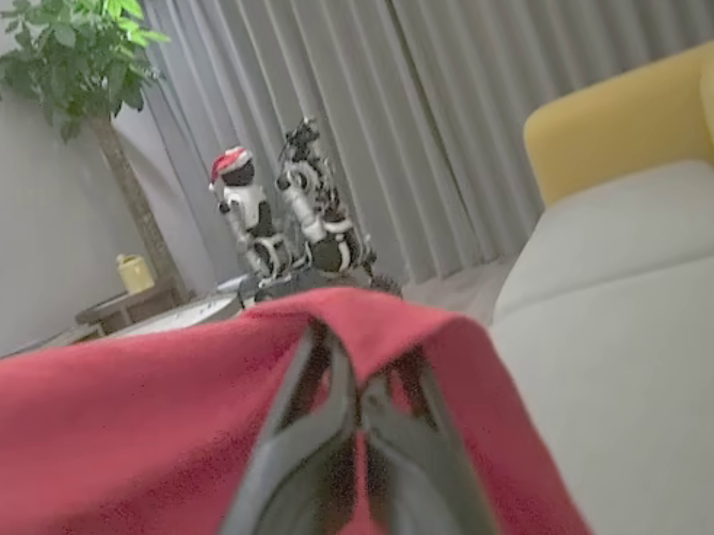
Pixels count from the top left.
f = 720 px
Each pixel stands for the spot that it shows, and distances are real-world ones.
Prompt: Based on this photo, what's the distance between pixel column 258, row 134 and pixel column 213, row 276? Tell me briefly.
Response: It comes to 0.85m.

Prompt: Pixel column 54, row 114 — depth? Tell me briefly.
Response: Around 3.36m.

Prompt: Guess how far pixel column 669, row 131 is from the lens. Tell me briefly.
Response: Estimated at 2.35m.

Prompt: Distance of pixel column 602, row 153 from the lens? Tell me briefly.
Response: It's 2.49m away.

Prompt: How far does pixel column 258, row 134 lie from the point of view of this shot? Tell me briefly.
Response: The depth is 3.89m.

